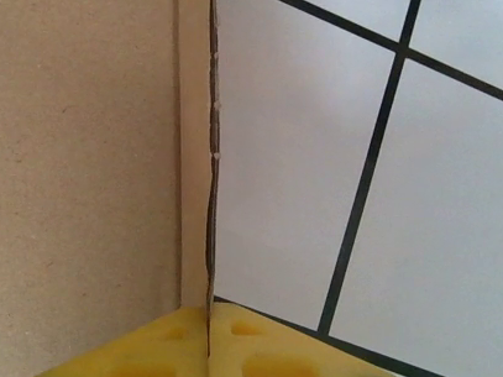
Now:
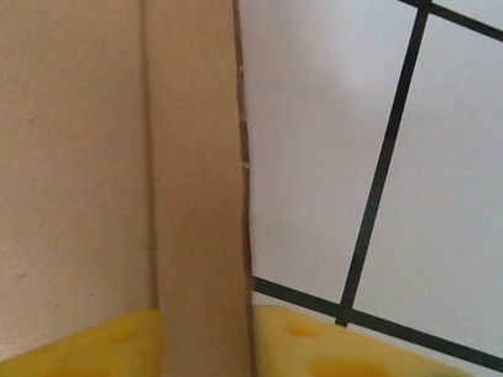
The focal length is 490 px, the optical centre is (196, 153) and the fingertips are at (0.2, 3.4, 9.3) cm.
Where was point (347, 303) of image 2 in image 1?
[324, 329]
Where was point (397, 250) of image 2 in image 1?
[372, 276]
